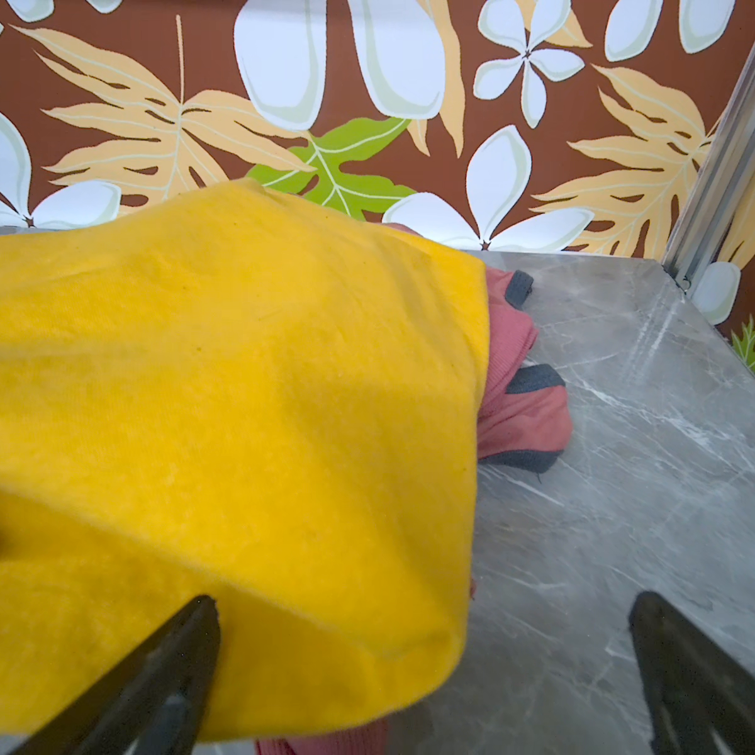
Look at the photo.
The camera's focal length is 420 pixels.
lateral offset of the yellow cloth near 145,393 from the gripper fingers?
60 mm to the left, approximately.

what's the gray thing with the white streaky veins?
it's a marble-look surface that the fabric is sitting on.

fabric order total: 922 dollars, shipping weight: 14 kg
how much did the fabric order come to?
922 dollars

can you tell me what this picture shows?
a gripper's view of some bunched-up fabric, yellow in front and pinkish-red with dark trim behind, on a gray marbled surface with a leaf and flower print backdrop.

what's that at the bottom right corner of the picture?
a dark gripper finger

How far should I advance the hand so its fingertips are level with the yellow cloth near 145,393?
21 mm from the fingertips.

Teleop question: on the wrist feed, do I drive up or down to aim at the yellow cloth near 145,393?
It's up.

